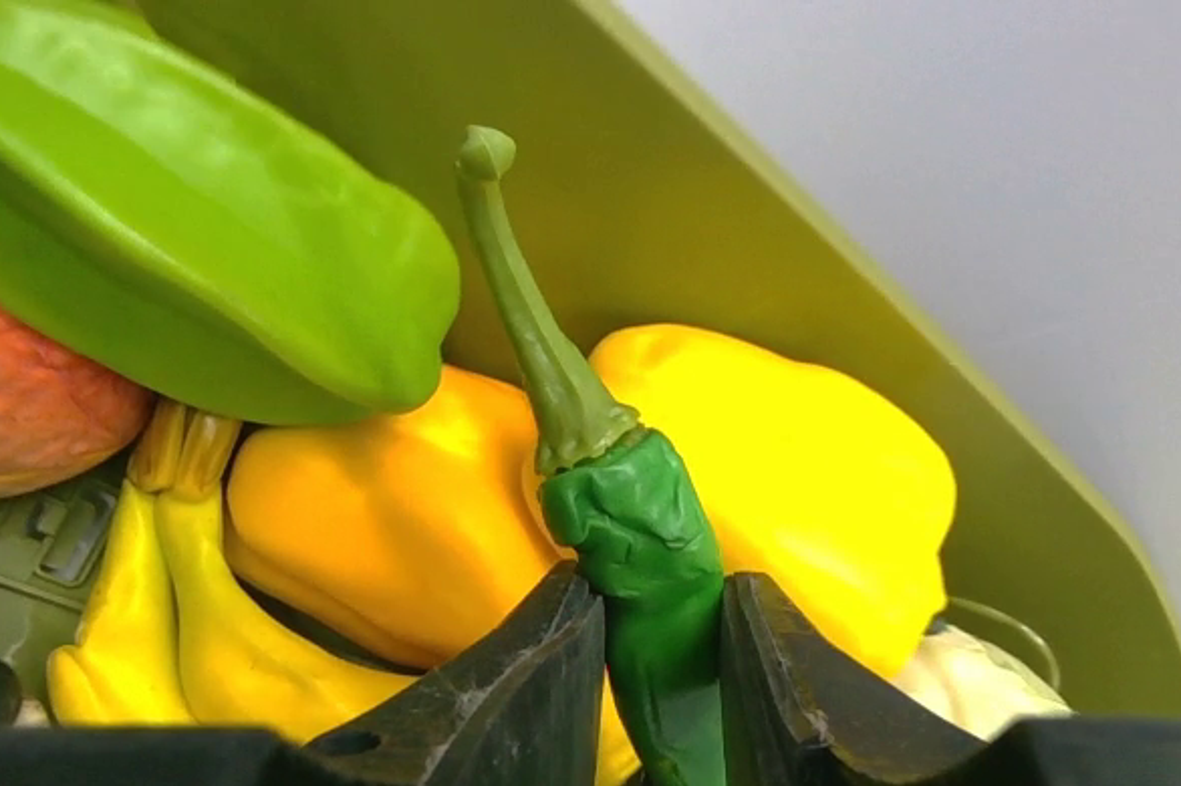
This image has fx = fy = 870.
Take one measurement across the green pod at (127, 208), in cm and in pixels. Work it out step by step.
True size ≈ 5.2 cm
Edges: (47, 334), (216, 71)
Apparent size = √((216 − 47)² + (334 − 71)²) = 313 px
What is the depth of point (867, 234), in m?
0.267
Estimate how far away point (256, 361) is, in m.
0.150
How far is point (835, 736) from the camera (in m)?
0.077
